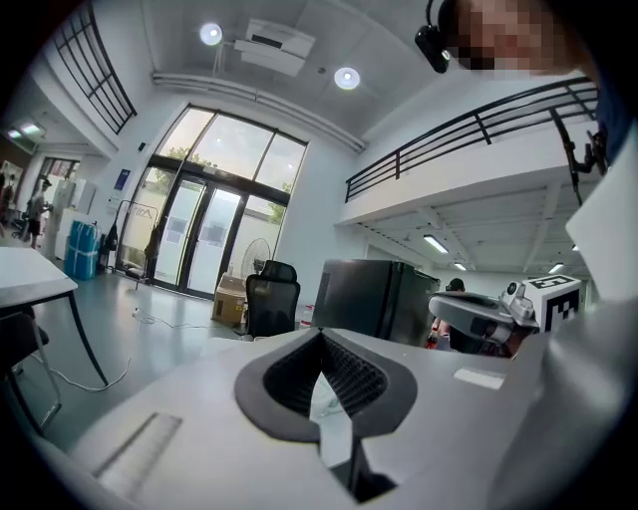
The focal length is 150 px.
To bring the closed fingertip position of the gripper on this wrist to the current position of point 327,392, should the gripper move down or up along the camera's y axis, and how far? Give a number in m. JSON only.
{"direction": "down", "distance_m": 0.462}

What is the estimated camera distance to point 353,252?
3.750 meters

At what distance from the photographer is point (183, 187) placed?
2.420m

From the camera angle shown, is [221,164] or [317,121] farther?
[317,121]

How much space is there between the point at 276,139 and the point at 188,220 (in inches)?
113.61

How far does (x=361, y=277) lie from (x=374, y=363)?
0.442m

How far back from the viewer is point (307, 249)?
10.788ft

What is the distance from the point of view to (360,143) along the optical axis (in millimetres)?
3485

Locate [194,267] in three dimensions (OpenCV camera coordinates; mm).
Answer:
(-2535, 260, 2580)

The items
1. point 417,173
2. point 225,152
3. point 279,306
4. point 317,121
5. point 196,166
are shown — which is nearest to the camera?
point 279,306

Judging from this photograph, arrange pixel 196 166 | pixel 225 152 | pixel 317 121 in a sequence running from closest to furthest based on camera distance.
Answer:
pixel 196 166 → pixel 225 152 → pixel 317 121

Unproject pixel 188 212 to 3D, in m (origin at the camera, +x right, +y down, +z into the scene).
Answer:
(-2.685, -0.876, 2.496)

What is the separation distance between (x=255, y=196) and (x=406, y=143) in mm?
3237

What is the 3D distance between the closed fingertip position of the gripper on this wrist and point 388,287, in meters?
0.344

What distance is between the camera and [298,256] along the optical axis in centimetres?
321.2

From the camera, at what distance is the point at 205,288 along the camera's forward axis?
2666 mm

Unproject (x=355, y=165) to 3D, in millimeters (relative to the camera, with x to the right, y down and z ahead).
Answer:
(1006, -2443, 3716)

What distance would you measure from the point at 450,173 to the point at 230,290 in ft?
12.002

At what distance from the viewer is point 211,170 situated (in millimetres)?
2629

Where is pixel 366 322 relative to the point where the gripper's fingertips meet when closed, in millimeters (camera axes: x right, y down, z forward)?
(136, 151, 311)

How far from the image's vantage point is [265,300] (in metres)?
1.148

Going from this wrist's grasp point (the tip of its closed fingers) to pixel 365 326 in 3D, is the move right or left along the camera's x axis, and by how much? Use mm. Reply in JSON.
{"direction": "right", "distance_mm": 133}

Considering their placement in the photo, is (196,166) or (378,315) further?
(196,166)

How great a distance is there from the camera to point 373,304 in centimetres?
42.0

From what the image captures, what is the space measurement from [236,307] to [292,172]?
10.600ft

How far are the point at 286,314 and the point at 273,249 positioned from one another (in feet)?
7.363
